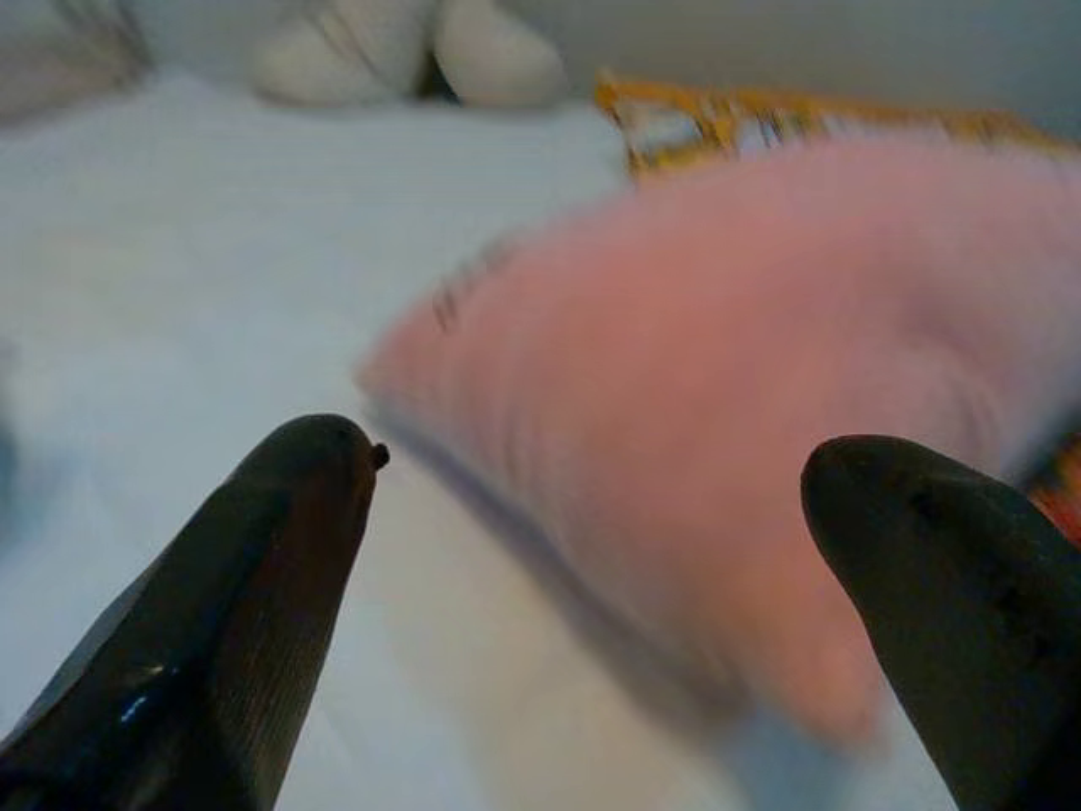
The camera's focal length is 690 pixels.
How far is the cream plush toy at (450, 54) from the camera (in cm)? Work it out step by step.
Actual span: about 43.9 cm
Endpoints: (255, 54), (558, 54)
Span in pixels = 558 - 255 = 303 px
Distance from the camera = focal length * actual span / span in pixels = 690 * 43.9 / 303 = 100.0 cm
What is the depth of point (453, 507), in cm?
31.0
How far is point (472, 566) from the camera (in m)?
0.284
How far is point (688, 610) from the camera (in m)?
0.195
